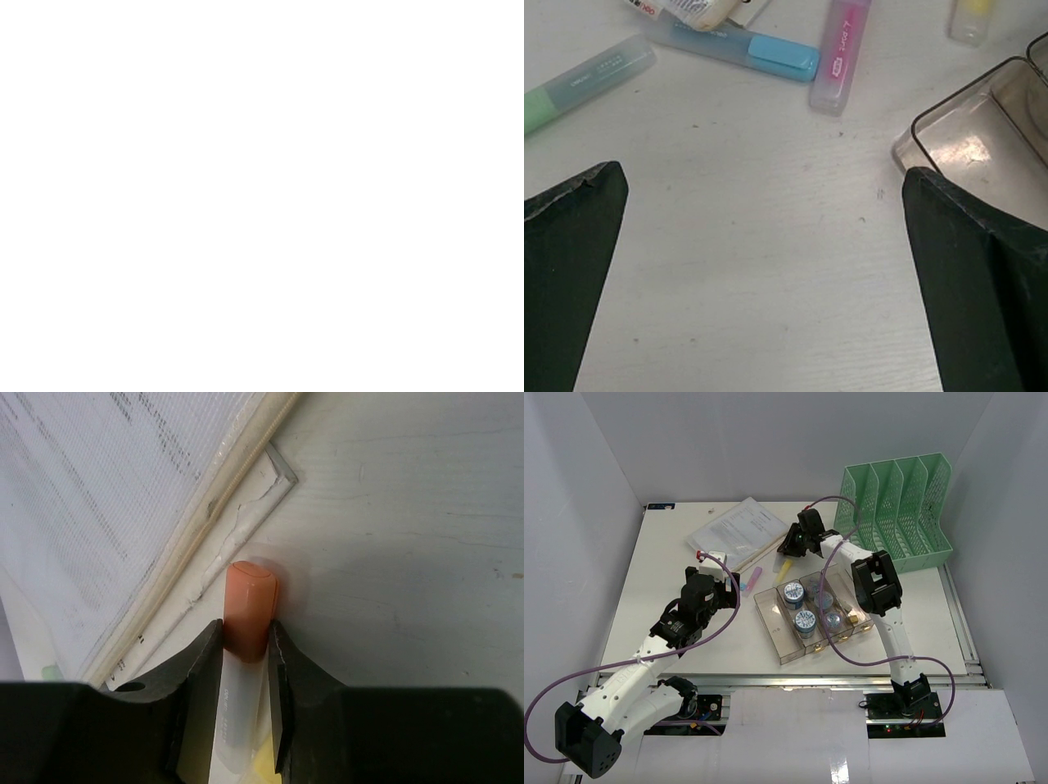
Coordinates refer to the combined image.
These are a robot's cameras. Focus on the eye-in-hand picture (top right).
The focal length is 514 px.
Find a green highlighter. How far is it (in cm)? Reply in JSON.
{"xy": [570, 91], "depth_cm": 33.4}
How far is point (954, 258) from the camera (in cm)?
10.6
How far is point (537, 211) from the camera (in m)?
0.103
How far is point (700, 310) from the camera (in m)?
0.308
